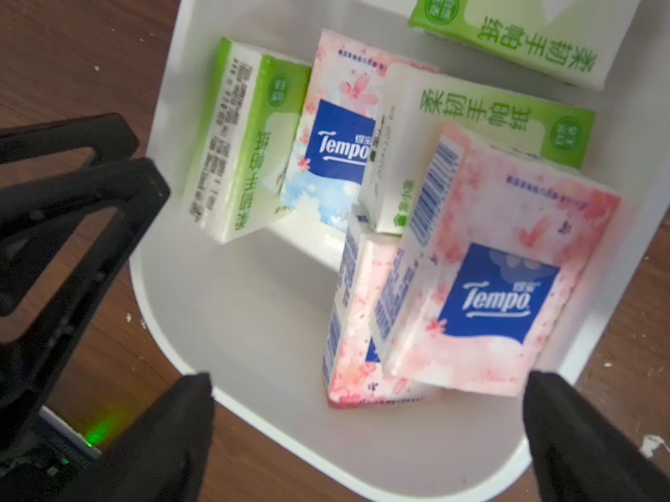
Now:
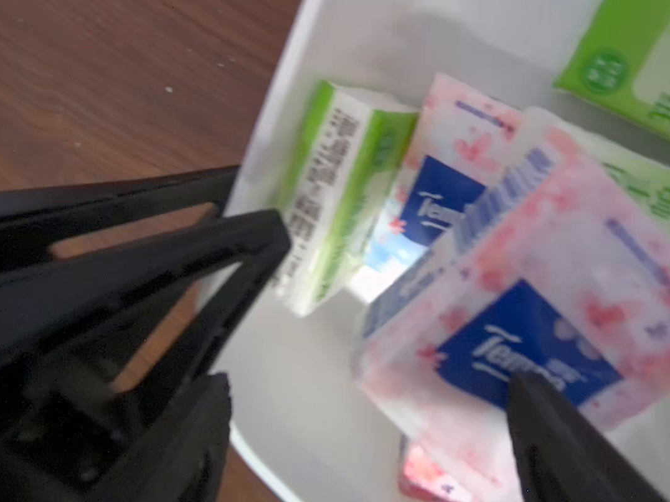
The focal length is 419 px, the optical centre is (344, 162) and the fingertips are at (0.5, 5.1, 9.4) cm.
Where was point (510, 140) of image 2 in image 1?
[383, 76]
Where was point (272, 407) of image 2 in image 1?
[209, 330]
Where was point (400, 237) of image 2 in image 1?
[307, 174]
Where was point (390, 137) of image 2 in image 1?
[283, 80]
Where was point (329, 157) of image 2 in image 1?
[232, 101]
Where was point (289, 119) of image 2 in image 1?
[193, 71]
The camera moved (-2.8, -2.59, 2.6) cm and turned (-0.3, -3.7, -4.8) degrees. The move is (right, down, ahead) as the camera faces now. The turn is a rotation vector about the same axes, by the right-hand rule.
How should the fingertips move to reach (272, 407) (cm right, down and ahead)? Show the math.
Match in image 1: (209, 330)
Lens distortion: small
With the camera's turn undone = (209, 330) rotated by (0.3, 3.7, 4.8) degrees = (225, 314)
Parallax in y = 314 - 407 = -93 px
Pixels from centre = 314 - 162 = 152 px
Depth = (focal length * move down - pixels from centre * move ahead) / parallax = (419 * (-2.59) - 152 * 2.6) / (-93) = (-1085.21 - 395.2) / (-93) = -1480.41 / (-93) = 15.9 cm
Right of the camera ~ -2.8 cm
Down from the camera ~ 8.7 cm
From the fingertips = (right, down, depth) - fingertips = (-2.8, 8.7, 15.9) - (0.5, 5.1, 9.4) = (-3.3, 3.6, 6.5) cm
If I closed now, would that point be between the fingertips? no
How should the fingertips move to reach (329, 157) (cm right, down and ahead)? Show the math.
Match in image 1: (232, 101)
Lens distortion: small
With the camera's turn undone = (232, 101) rotated by (0.3, 3.7, 4.8) degrees = (266, 92)
Parallax in y = 92 - 157 = -65 px
Pixels from centre = 92 - 162 = -70 px
Depth = (focal length * move down - pixels from centre * move ahead) / parallax = (419 * (-2.59) - (-70) * 2.6) / (-65) = (-1085.21 - (-182)) / (-65) = -903.21 / (-65) = 13.9 cm
Right of the camera = (x - centre x) * depth / focal length = (329 - 344) * 13.9 / 419 = -0.5 cm
Down from the camera = (y - centre y) * depth / focal length = (157 - 162) * 13.9 / 419 = -0.2 cm
From the fingertips = (right, down, depth) - fingertips = (-0.5, -0.2, 13.9) - (0.5, 5.1, 9.4) = (-1.0, -5.3, 4.5) cm
If I closed now, would that point be between the fingertips? no
